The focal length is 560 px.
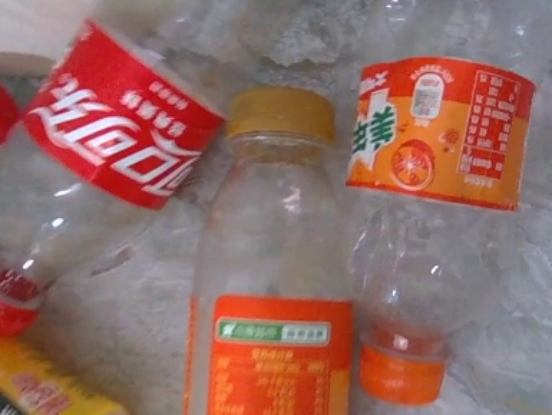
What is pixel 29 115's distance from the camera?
0.206m

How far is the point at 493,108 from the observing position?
163mm

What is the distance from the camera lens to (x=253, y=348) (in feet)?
0.567

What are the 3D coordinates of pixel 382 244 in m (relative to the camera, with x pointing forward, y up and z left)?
(0.174, -0.012, -0.033)

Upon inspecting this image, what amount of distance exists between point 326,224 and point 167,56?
0.119 meters

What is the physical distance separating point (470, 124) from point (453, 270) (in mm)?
49

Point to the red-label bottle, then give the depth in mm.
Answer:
(122, 129), 197 mm

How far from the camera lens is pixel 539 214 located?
0.202 meters

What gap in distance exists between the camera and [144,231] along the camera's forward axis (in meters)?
0.252

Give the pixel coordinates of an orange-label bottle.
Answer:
[271, 394]

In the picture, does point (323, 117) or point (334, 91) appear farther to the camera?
point (334, 91)

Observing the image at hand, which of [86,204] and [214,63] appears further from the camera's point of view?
[214,63]

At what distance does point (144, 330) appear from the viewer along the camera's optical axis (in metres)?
0.252

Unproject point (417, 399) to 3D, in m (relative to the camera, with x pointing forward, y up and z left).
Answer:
(0.183, -0.065, -0.048)

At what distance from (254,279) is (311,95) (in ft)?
0.222

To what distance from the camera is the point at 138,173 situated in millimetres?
205

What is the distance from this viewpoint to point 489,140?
16.4cm

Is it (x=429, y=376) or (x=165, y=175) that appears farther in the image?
(x=165, y=175)
